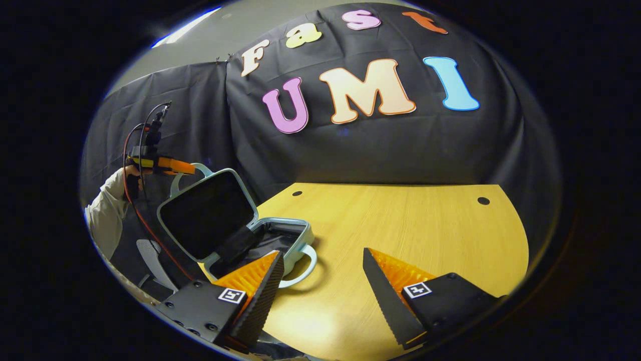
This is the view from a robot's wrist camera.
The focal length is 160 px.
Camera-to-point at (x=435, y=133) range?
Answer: It's about 488 mm away.
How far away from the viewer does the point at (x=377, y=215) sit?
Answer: The point at (x=377, y=215) sits about 521 mm away.
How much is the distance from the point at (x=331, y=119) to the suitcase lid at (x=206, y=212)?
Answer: The distance is about 640 mm.
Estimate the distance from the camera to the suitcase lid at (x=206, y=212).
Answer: I'd say 379 mm.
